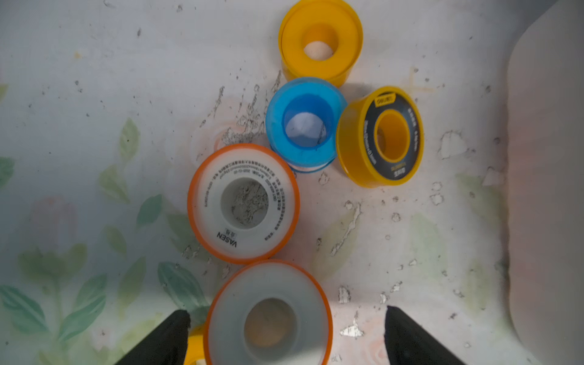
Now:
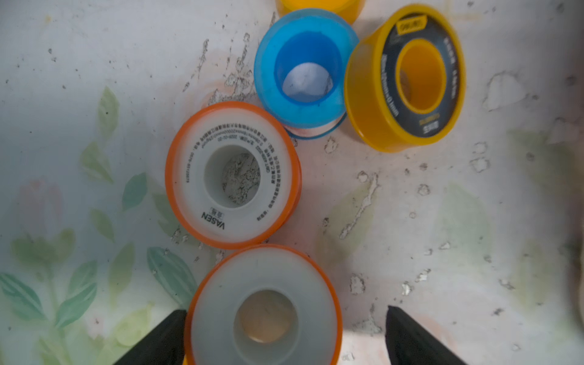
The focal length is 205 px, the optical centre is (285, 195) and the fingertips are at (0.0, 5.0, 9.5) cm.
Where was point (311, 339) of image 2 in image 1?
[307, 342]
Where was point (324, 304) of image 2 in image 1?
[318, 311]
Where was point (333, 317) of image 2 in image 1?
[326, 322]
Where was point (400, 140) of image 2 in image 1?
[377, 180]
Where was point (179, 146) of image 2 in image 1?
[201, 176]
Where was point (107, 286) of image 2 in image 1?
[116, 299]
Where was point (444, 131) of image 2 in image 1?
[409, 175]
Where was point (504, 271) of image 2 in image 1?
[456, 283]
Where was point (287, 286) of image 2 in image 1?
[289, 295]
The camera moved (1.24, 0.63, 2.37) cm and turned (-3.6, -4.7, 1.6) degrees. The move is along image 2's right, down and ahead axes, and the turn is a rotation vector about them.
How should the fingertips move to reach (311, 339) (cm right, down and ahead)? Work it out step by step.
In image 1: (307, 342)
Lens distortion: small
Corrected for the turn = (307, 342) rotated by (3.6, 4.7, -1.6) degrees = (327, 324)
Shift in x = 327 - 311 = 16 px
Pixels from centre = 327 - 285 = 42 px
Depth = (focal length * move right - pixels from centre * move ahead) / shift = (205 * 1.24 - 42 * 2.37) / 16 = (254.2 - 99.54) / 16 = 154.66 / 16 = 9.7 cm
Right of the camera: about 1.3 cm
Down from the camera: about 6.4 cm
From the fingertips = (right, down, depth) - fingertips = (1.3, 6.4, 9.7) - (0.0, 5.0, 9.5) = (1.3, 1.4, 0.2) cm
Between the fingers? maybe
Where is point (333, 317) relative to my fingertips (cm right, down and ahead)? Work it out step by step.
In image 1: (326, 322)
Lens distortion: small
Corrected for the turn = (326, 322) rotated by (3.6, 4.7, -1.6) degrees = (345, 306)
Shift in x = 345 - 333 = 12 px
Pixels from centre = 345 - 285 = 60 px
Depth = (focal length * move right - pixels from centre * move ahead) / shift = (205 * 1.24 - 60 * 2.37) / 12 = (254.2 - 142.2) / 12 = 112 / 12 = 9.3 cm
Right of the camera: about 2.2 cm
Down from the camera: about 5.2 cm
From the fingertips = (right, down, depth) - fingertips = (2.2, 5.2, 9.3) - (0.0, 5.0, 9.5) = (2.2, 0.2, -0.2) cm
Between the fingers? maybe
